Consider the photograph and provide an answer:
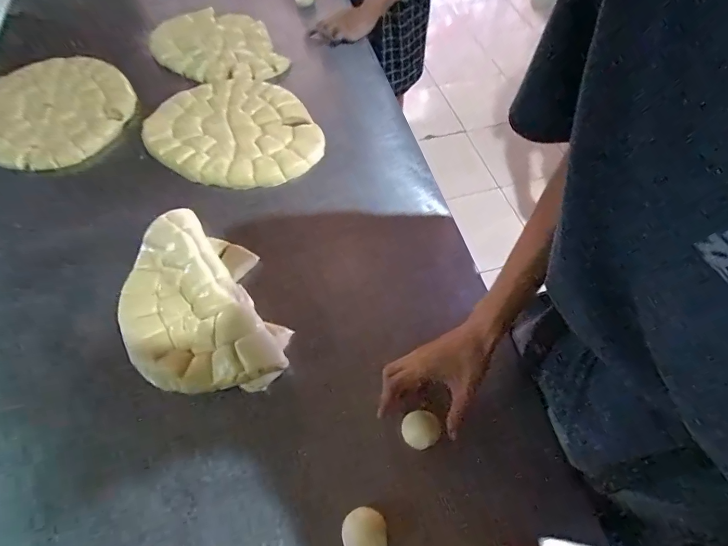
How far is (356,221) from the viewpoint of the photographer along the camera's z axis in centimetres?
69.3

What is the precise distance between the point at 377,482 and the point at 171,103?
2.591 ft

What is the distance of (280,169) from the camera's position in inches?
28.00

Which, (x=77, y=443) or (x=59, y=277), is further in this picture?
(x=59, y=277)

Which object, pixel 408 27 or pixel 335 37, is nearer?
pixel 335 37

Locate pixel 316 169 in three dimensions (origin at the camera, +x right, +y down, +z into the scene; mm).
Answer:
(-86, -190, 737)

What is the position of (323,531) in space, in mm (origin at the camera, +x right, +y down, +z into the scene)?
(-46, 298, 462)

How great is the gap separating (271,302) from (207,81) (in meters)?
0.527

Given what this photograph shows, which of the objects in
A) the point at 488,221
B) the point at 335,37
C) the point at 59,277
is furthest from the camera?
the point at 488,221

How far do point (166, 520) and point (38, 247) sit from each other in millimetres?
467

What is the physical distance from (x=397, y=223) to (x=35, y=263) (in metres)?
0.579

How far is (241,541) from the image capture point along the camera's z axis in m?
0.453

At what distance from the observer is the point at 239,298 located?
564mm

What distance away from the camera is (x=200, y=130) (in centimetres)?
75.3

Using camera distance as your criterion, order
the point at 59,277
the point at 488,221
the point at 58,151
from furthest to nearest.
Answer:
the point at 488,221 > the point at 58,151 > the point at 59,277

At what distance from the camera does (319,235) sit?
676mm

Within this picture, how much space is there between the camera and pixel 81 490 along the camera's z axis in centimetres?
48.3

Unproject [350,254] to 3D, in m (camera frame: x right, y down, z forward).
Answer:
(-0.023, -0.031, 0.683)

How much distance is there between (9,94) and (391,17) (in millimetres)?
868

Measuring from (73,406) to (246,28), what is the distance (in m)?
0.878

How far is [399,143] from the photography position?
79.2 cm

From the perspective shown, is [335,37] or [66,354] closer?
[66,354]

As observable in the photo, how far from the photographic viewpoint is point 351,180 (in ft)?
2.418
